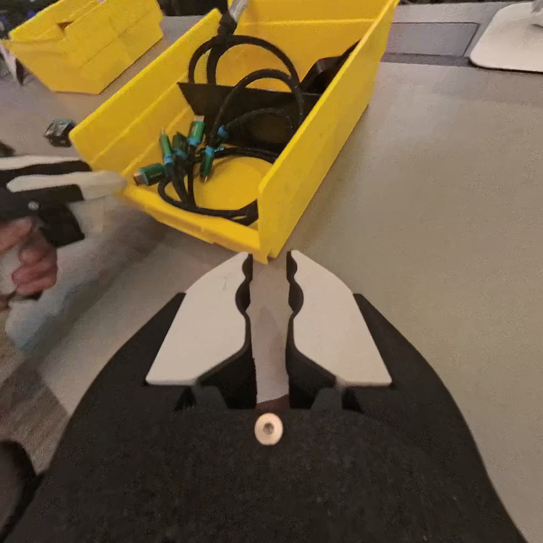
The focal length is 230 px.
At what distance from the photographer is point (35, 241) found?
8.00 inches

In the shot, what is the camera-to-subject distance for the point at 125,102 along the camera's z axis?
235mm

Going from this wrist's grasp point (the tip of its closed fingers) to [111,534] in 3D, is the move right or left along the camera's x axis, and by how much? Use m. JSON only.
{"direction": "left", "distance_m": 0.025}

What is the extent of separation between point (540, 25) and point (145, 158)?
0.54 m

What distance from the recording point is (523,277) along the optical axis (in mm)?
180

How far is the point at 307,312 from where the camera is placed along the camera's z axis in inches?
3.35

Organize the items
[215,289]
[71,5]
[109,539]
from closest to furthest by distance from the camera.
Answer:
[109,539], [215,289], [71,5]

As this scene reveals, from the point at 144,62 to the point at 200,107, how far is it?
1.502 feet

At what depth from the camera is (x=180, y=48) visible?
10.27 inches

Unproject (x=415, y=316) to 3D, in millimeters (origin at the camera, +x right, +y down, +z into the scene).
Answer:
(115, 36, 183)

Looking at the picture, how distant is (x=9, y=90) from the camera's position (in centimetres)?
65.6

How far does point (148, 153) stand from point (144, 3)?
581 millimetres

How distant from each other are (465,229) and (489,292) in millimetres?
61

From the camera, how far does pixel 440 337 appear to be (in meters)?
0.17

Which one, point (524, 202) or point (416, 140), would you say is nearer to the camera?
point (524, 202)

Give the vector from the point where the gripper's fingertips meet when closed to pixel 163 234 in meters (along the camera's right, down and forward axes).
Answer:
(-0.130, -0.035, 0.132)

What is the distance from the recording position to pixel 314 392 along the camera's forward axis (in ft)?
0.23

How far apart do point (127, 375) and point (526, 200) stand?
320 millimetres

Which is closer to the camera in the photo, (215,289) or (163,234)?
(215,289)

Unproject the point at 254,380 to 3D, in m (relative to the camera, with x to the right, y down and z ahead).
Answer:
(-0.013, 0.088, 0.184)

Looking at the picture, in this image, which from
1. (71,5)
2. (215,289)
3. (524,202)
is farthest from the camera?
(71,5)

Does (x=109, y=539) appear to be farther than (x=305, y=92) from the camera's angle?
No

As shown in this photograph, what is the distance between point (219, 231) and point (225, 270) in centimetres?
9.7

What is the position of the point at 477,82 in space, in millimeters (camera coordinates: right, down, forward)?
(257, -236, 285)

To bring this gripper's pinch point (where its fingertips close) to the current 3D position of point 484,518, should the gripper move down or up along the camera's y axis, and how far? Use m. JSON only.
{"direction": "down", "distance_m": 0.054}

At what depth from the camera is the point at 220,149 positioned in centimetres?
29.9

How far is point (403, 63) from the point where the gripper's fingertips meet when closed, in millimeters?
398
